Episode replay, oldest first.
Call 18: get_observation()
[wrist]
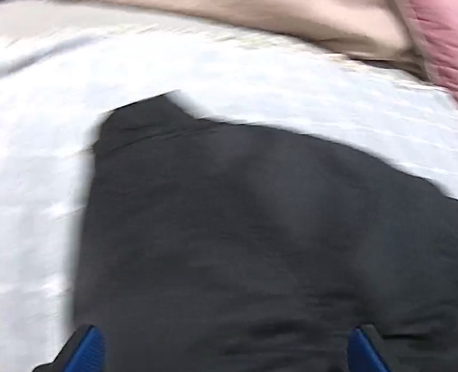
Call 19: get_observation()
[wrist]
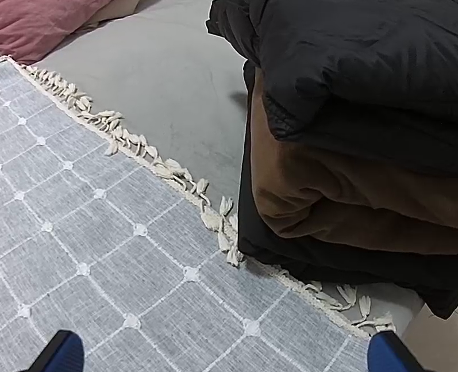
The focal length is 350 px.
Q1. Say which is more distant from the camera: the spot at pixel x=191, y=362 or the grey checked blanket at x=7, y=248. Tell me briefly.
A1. The grey checked blanket at x=7, y=248 is the more distant one.

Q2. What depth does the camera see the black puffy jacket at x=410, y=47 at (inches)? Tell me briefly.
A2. Depth: 6.2 inches.

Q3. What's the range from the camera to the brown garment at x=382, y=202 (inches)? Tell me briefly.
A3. About 8.5 inches from the camera.

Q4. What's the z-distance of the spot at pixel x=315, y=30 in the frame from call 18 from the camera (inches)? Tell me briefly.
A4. That's 29.3 inches.

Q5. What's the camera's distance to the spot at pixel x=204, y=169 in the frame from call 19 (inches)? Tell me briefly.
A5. The camera is 16.0 inches from the spot at pixel x=204, y=169 in the frame from call 19.

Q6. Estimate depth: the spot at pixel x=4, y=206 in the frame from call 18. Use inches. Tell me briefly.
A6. The spot at pixel x=4, y=206 in the frame from call 18 sits about 9.5 inches away.

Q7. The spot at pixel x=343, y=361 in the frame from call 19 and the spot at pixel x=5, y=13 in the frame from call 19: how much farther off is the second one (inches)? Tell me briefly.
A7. 11.2 inches.

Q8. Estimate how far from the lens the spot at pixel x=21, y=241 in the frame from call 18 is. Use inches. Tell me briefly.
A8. Depth: 8.8 inches.

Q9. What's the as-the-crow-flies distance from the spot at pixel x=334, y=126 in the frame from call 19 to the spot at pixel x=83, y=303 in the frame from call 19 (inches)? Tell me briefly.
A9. The distance is about 9.5 inches.

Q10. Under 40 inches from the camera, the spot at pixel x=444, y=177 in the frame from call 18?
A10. yes

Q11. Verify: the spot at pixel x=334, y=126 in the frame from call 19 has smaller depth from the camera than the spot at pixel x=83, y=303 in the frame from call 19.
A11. yes

